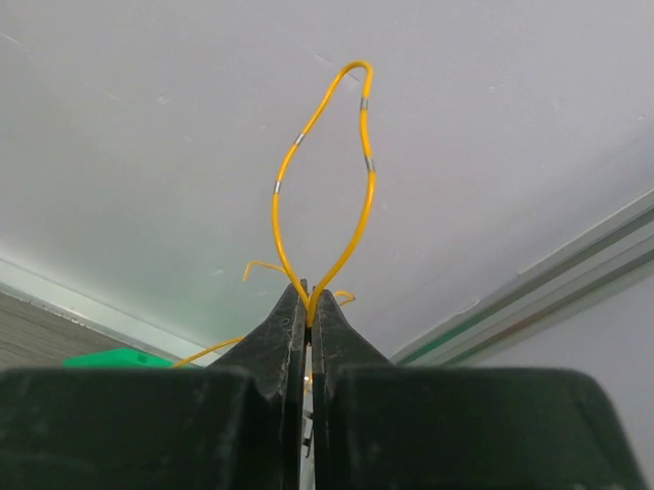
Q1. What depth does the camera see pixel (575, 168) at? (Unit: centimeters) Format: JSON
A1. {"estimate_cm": 26.0}

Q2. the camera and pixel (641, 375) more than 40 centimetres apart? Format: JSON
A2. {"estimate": false}

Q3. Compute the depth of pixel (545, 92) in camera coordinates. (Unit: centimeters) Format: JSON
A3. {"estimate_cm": 23.0}

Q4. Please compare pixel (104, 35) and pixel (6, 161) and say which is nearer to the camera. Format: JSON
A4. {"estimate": "pixel (104, 35)"}

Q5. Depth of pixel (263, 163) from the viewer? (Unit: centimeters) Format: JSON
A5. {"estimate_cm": 29.4}

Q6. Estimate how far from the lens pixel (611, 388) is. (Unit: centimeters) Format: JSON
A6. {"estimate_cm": 26.4}

